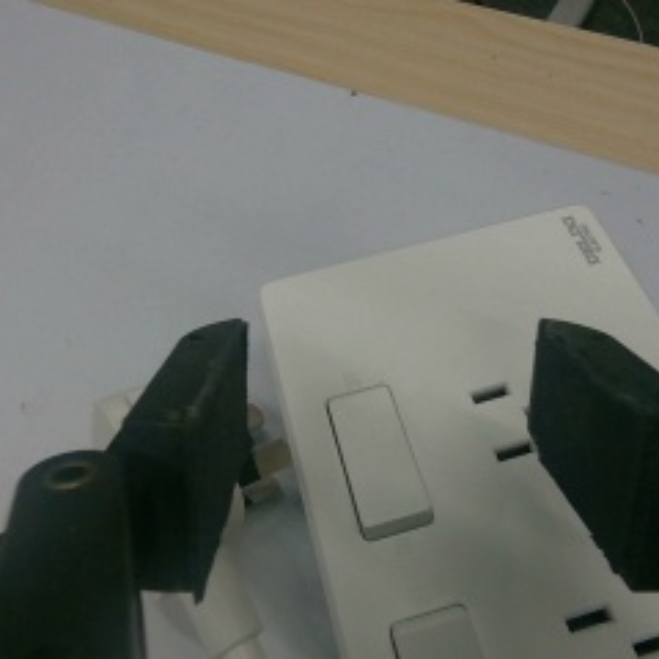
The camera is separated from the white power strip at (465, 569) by 0.11m.
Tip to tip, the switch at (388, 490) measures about 0.03m.
